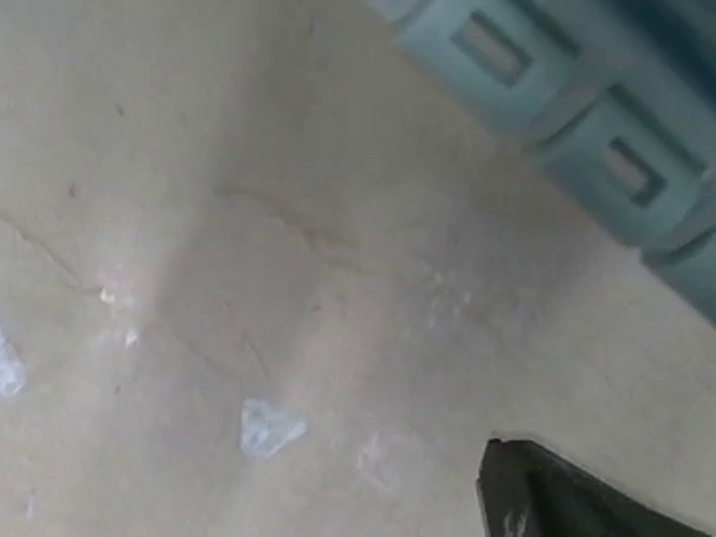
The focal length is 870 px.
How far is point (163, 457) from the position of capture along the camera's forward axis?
0.22m

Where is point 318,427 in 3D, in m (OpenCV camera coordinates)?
(-0.011, 0.041, 0.221)

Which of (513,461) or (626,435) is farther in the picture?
(626,435)

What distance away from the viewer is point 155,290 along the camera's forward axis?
0.20 metres

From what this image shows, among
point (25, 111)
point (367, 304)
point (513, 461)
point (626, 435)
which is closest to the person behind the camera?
point (513, 461)

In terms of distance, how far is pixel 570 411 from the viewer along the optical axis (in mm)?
230

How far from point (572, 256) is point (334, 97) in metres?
0.07

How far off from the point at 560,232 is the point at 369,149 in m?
0.05

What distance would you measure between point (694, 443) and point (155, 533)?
147 millimetres

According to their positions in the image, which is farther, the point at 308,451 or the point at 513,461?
the point at 308,451

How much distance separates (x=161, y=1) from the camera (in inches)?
7.42

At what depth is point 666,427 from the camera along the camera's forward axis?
236 millimetres

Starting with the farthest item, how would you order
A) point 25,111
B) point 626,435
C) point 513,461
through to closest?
1. point 626,435
2. point 25,111
3. point 513,461

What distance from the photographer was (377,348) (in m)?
0.22

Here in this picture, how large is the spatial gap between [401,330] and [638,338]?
2.43 inches

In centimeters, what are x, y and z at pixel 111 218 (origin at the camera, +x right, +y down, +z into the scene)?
(-5.8, -1.2, 19.9)

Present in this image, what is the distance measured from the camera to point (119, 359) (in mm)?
208

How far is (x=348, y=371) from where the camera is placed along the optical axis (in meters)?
0.22

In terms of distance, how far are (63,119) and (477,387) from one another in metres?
0.12

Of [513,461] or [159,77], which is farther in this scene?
[159,77]

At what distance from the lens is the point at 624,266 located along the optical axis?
22.1 cm

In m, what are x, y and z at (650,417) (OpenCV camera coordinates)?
(0.077, 0.040, 0.234)

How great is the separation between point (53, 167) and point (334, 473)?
10.4cm
